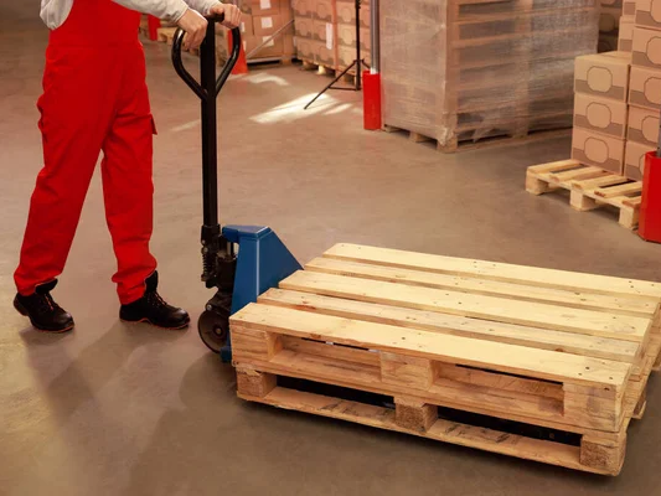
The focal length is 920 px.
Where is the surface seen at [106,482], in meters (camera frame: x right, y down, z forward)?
(-0.73, 0.76, 2.99)

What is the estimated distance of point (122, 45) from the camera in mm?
3635

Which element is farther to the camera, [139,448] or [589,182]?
[589,182]

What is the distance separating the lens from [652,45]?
509cm

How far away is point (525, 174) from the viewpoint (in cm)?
635

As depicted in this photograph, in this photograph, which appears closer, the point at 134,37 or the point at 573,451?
the point at 573,451

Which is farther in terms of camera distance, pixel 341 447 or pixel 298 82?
pixel 298 82

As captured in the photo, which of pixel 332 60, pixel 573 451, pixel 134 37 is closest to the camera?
pixel 573 451

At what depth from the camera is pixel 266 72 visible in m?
11.0

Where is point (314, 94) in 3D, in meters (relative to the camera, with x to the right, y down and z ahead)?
(-0.17, -1.59, 9.52)

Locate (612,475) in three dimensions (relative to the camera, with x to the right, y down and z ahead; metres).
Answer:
(0.87, 0.71, 2.84)

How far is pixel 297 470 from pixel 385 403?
17.2 inches

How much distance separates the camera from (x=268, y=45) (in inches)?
440

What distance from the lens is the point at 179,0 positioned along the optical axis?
3286 mm

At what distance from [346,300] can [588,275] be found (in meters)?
0.95

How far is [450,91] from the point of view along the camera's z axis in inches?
265

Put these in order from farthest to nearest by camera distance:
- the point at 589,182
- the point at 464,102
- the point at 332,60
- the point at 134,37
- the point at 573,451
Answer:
the point at 332,60, the point at 464,102, the point at 589,182, the point at 134,37, the point at 573,451

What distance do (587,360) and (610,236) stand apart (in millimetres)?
2361

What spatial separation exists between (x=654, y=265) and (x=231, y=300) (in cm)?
223

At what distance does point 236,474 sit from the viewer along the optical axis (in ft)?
9.83

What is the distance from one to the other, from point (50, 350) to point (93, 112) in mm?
1072

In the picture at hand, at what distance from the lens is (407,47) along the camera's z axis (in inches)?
275

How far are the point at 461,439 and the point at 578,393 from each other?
437 mm
